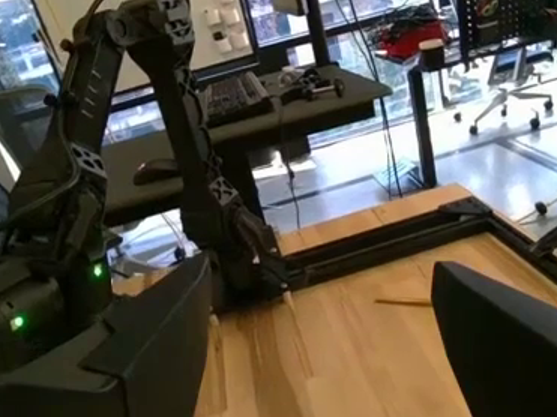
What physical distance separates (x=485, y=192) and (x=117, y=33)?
246.7cm

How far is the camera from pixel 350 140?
3.732 m

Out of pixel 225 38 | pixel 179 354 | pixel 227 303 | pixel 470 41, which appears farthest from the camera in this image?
pixel 225 38

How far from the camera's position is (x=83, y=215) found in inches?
16.49

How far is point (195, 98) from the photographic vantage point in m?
0.598

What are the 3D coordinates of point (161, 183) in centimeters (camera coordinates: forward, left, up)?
(109.6, 26.3, 5.6)

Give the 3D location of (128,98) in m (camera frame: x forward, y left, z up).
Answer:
(3.187, 0.986, 0.728)

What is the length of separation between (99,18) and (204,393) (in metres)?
0.419

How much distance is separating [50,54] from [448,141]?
2.688m

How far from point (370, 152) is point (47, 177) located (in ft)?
10.358

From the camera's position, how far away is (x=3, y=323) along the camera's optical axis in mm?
368

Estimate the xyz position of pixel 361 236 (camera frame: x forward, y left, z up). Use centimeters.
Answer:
(75.6, -12.9, -4.3)

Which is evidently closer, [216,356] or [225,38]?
[216,356]

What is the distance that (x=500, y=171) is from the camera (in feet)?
9.146

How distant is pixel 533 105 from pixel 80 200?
3657 millimetres

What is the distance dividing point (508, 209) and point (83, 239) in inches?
93.11

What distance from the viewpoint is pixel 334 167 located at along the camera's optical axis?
3.357 m

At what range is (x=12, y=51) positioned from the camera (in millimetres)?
3242

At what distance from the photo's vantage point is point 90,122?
46.1 centimetres

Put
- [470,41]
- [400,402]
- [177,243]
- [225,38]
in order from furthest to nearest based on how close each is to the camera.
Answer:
[225,38] → [177,243] → [470,41] → [400,402]

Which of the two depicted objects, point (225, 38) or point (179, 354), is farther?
point (225, 38)

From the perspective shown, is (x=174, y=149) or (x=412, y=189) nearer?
(x=174, y=149)

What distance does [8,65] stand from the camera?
128.66 inches
